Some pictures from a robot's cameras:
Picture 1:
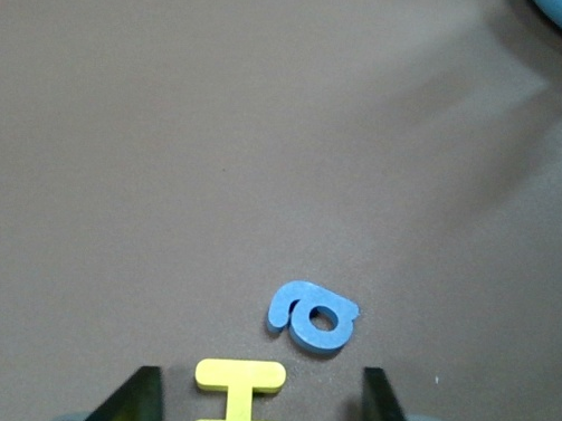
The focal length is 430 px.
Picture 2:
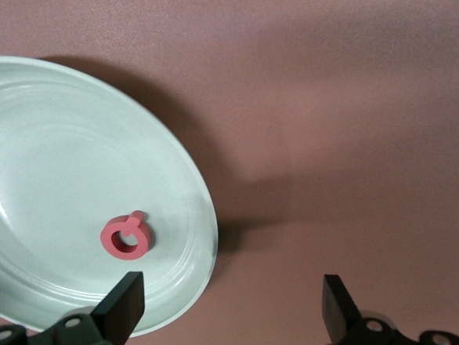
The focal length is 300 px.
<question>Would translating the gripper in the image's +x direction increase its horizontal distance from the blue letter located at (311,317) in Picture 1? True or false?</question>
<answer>False</answer>
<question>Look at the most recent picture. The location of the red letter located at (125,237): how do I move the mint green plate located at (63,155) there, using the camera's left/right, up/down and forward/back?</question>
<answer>1.3 in to the right, 2.2 in down, 0.8 in forward</answer>
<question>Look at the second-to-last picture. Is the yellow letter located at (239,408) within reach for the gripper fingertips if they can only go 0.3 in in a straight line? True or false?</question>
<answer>False</answer>
